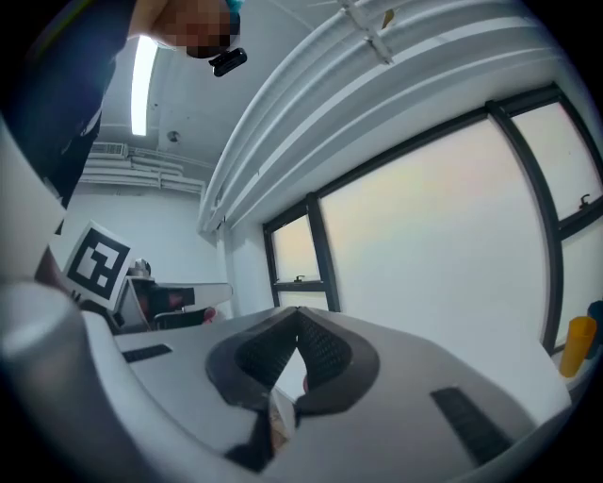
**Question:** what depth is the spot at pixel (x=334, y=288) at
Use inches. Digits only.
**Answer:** 46.2

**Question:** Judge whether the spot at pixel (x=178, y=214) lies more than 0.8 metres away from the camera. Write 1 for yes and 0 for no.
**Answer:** 1

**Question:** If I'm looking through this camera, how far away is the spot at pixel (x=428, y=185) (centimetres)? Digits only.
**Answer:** 69.4

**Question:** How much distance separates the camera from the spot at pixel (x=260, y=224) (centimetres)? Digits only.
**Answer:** 193.5

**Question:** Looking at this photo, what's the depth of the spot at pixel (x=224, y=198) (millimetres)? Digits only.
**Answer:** 1464

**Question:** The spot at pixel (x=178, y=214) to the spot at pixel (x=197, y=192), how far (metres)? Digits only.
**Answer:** 0.499

